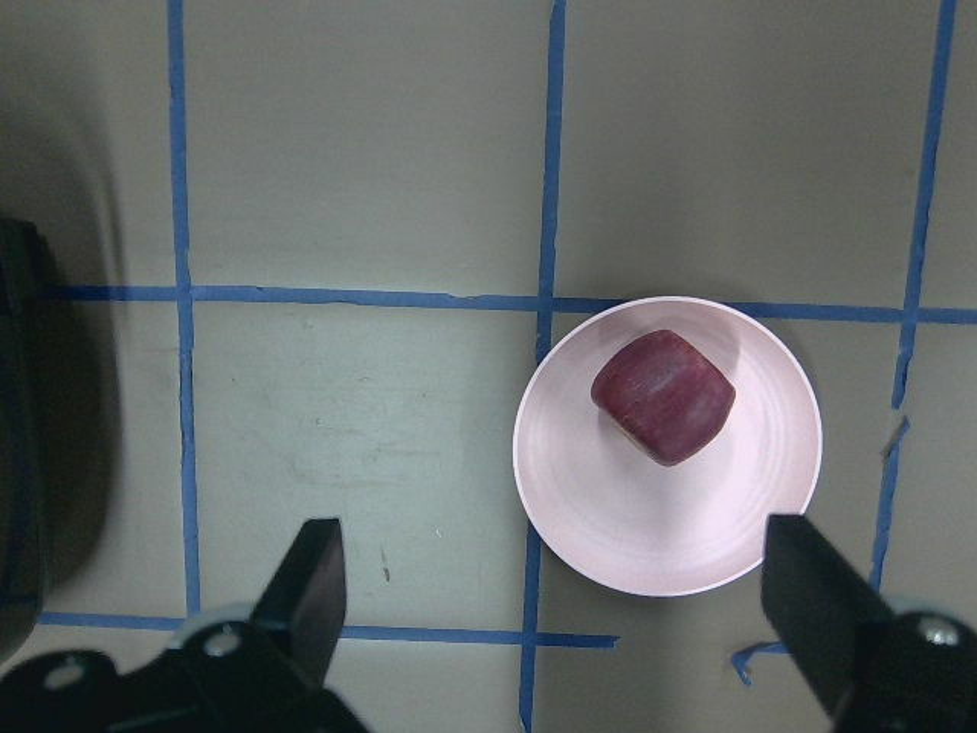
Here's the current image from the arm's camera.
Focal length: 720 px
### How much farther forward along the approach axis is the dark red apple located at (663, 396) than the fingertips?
248 millimetres

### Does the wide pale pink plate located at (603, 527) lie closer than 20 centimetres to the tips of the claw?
no

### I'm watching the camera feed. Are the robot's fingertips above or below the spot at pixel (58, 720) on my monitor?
above

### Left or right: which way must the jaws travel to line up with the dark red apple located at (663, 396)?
right

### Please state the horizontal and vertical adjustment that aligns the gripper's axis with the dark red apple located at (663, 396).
75 millimetres right / 31 millimetres down

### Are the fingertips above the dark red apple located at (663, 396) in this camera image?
no

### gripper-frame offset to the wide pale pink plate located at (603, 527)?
52 millimetres right / 140 millimetres down / 310 millimetres forward

